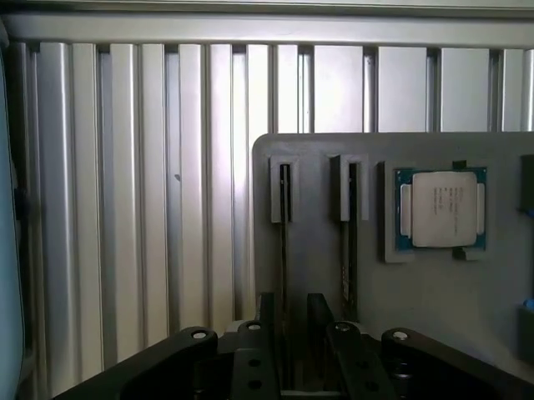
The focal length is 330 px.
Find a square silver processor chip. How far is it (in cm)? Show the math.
Location: (444, 196)
Edges: (444, 172), (444, 247)
Span in the image = 247 − 172 = 75 px
Physical span ≈ 4.2 cm
Distance = focal length × physical span ÷ span in the image = 330 × 4.2 ÷ 75 = 18.5 cm
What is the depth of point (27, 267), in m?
0.194
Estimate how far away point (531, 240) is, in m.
0.199
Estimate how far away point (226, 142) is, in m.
0.199
